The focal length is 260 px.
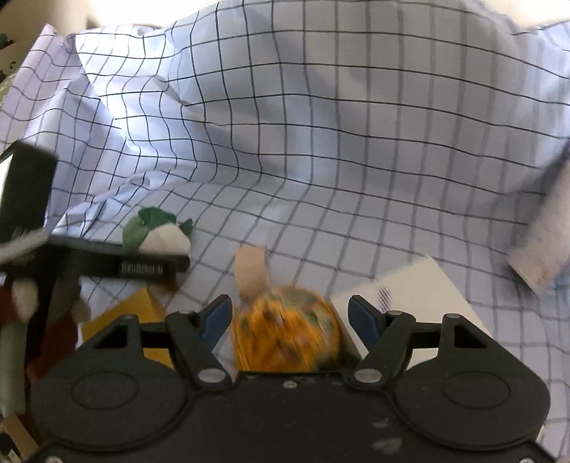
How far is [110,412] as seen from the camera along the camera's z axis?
3.6cm

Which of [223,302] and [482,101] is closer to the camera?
[223,302]

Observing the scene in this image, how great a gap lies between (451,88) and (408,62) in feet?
0.17

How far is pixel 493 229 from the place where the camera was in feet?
0.83

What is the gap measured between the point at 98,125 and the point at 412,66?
0.45 meters

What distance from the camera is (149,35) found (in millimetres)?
261

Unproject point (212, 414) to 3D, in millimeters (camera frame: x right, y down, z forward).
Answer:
(-16, 36, 43)

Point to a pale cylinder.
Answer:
(545,246)

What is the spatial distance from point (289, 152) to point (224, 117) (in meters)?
0.09

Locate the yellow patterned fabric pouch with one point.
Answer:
(285, 333)

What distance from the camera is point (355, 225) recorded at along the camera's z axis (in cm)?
28.7

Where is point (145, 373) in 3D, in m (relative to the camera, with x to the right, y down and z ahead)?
(-0.035, 0.033, 0.051)

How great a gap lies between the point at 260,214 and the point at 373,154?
148 mm

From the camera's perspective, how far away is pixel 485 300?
20.8 centimetres

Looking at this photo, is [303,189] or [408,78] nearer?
[408,78]

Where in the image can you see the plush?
(156, 237)

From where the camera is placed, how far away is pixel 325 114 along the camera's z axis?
0.28 metres

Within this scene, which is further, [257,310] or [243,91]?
[243,91]

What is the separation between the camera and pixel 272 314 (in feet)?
0.56

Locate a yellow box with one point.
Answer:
(141, 314)

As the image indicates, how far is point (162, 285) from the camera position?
24.2 cm
